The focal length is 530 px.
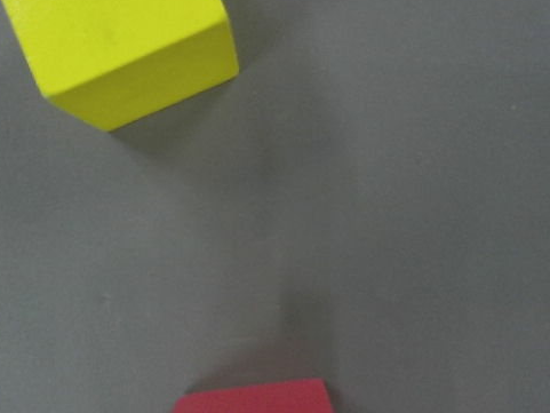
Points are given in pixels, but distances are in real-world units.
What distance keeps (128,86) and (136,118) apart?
0.104 ft

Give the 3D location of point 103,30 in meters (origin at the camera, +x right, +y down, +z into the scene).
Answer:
(-0.042, -0.043, 0.130)

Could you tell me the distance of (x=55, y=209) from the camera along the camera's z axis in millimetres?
181

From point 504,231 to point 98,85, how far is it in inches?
5.38

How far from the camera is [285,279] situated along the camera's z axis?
7.17 inches

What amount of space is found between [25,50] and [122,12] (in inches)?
1.03

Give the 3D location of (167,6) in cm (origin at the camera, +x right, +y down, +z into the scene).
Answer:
(-2.6, -4.9, 13.0)

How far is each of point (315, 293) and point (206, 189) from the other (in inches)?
2.03

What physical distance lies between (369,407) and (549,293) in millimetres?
71

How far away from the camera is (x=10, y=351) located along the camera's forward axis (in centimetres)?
18.1

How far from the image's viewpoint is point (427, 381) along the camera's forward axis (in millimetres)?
183

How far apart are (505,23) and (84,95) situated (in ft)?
0.449

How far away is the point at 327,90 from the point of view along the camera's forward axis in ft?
0.594

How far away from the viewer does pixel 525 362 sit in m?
0.183

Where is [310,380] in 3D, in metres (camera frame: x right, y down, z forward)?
(0.012, 0.059, 0.179)

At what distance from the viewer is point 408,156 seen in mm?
182

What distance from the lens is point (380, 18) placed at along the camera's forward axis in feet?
0.594

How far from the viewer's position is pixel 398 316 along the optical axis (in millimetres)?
183
